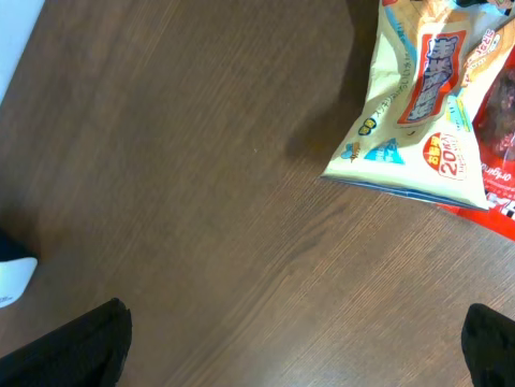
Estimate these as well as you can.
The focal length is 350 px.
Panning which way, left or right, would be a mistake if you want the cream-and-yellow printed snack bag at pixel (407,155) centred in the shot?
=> left
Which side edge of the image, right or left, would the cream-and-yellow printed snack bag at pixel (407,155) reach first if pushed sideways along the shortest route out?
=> right
